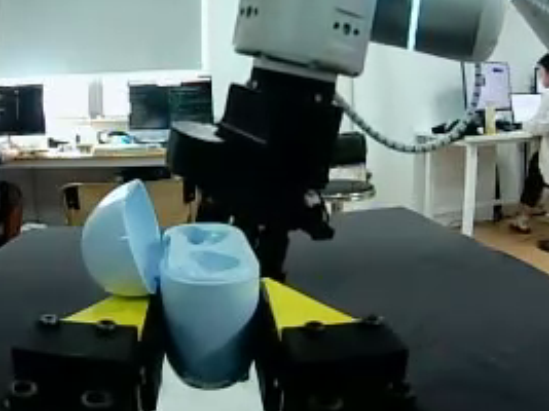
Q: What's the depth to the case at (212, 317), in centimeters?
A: 10.3 centimeters
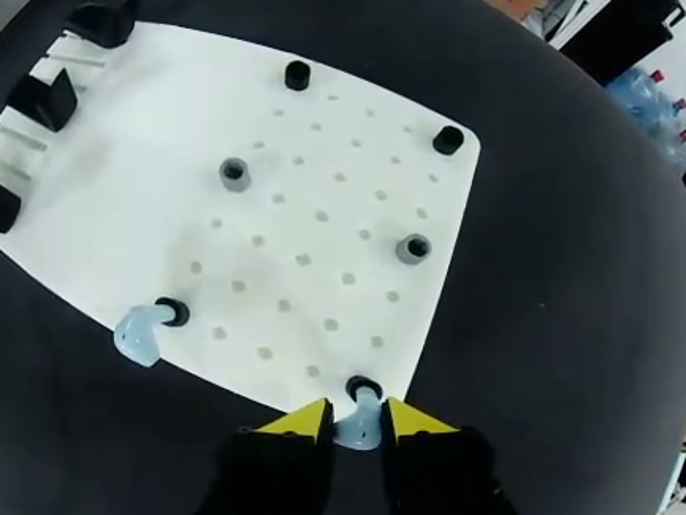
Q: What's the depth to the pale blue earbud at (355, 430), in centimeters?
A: 8.6 centimeters
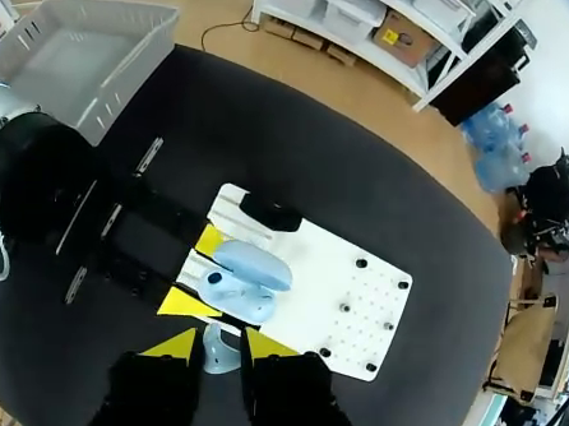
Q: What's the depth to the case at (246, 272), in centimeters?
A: 14.6 centimeters
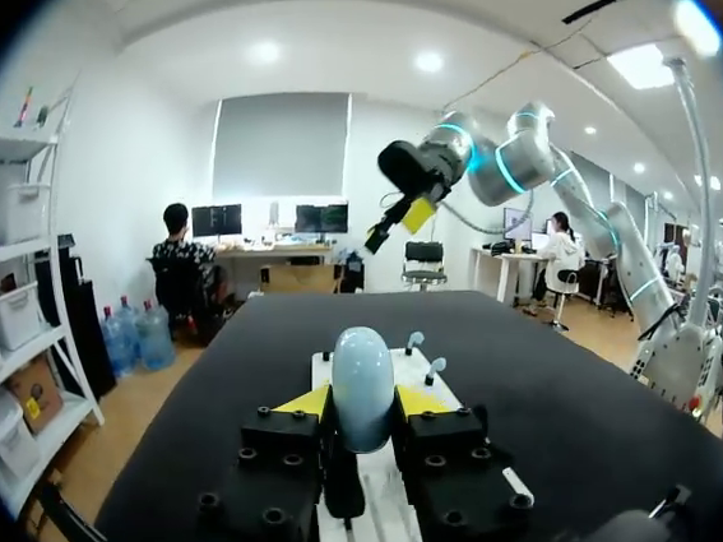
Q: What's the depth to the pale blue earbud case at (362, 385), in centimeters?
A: 9.4 centimeters
